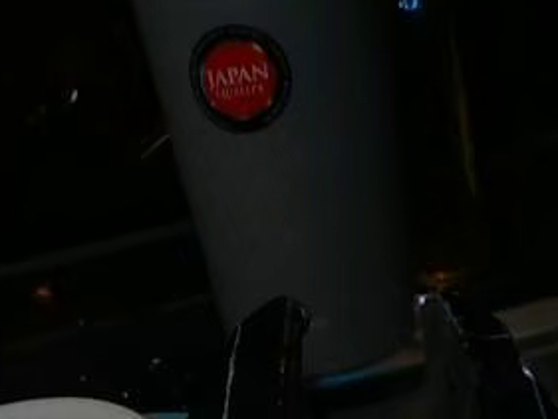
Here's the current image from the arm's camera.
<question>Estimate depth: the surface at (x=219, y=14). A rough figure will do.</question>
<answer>It's 14 in away.</answer>
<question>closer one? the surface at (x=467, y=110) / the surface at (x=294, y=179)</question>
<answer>Looks like the surface at (x=294, y=179).</answer>
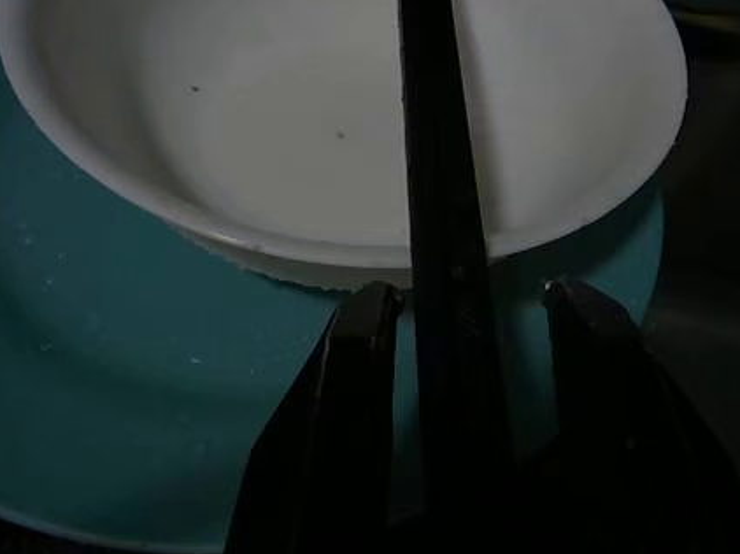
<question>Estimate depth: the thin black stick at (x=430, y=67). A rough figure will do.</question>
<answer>It's 6 in away.</answer>
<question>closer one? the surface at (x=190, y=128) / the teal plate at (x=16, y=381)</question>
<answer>Looks like the teal plate at (x=16, y=381).</answer>
